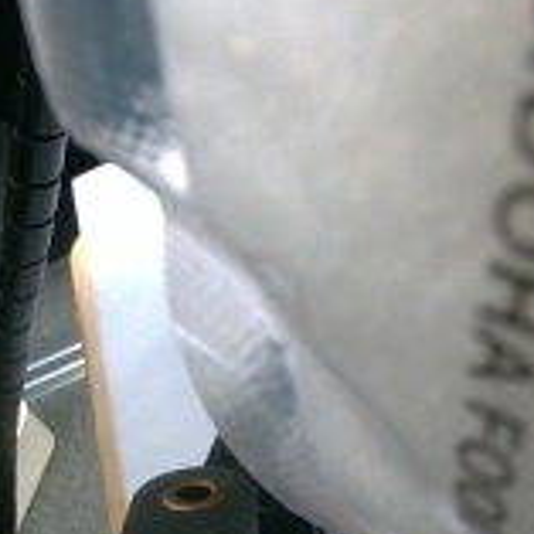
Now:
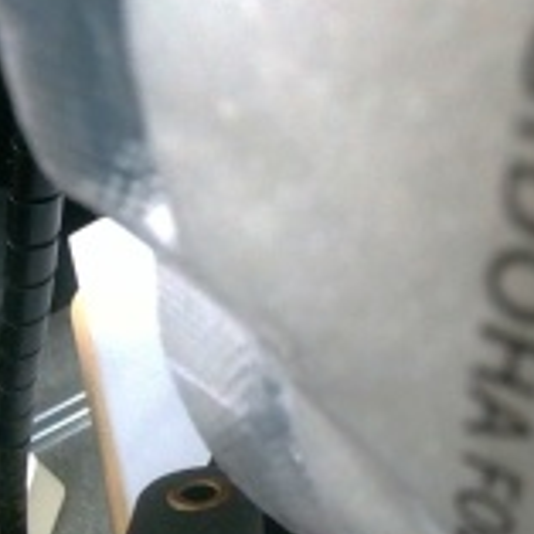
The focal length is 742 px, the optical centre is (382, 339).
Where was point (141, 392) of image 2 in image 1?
[137, 345]
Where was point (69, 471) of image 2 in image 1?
[60, 422]
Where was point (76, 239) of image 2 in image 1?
[79, 183]
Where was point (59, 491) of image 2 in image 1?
[49, 440]
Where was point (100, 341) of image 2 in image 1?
[98, 289]
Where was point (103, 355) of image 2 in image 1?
[101, 304]
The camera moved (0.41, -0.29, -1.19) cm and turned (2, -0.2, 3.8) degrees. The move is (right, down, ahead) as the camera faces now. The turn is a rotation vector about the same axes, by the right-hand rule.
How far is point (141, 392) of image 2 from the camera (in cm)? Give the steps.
Same point in image 1: (137, 345)
Lens distortion: small
With the camera's turn undone = (137, 345) rotated by (-2, 0.2, -3.8) degrees = (141, 387)
Disparity in y = 387 − 392 = -5 px, too small to triangulate
Depth by eye ≈ 29.7 cm
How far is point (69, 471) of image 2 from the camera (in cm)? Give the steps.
Same point in image 1: (60, 422)
Lens distortion: small
With the camera's turn undone = (60, 422) rotated by (-2, 0.2, -3.8) degrees = (69, 469)
Disparity in y = 469 − 471 = -2 px, too small to triangulate
Depth by eye ≈ 124.4 cm
